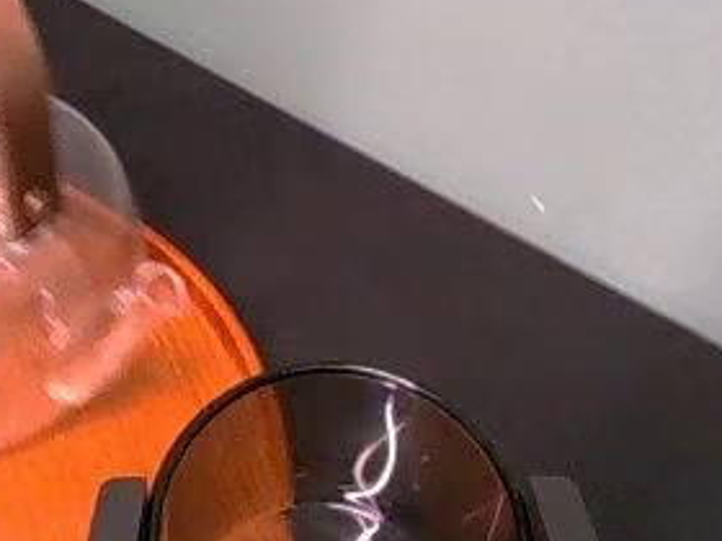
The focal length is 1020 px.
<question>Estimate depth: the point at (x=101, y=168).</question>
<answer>341 mm</answer>
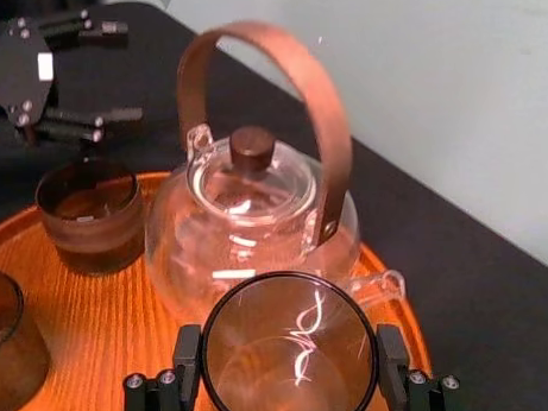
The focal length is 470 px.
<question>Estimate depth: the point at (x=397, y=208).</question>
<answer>419 mm</answer>
